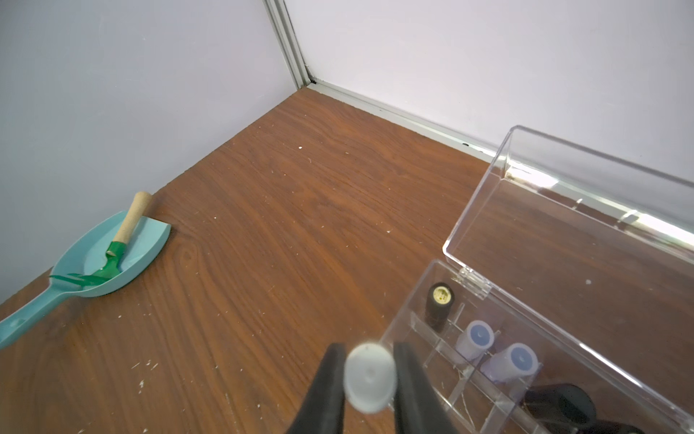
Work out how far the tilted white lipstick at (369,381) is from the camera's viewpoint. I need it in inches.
3.3 in

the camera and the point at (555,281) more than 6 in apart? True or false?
true

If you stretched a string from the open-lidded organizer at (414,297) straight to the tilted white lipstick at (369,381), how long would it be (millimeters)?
201 mm

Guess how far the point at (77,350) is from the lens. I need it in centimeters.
30.2 cm

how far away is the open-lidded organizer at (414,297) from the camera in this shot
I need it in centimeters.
27.2 cm

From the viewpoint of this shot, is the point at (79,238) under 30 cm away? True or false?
false

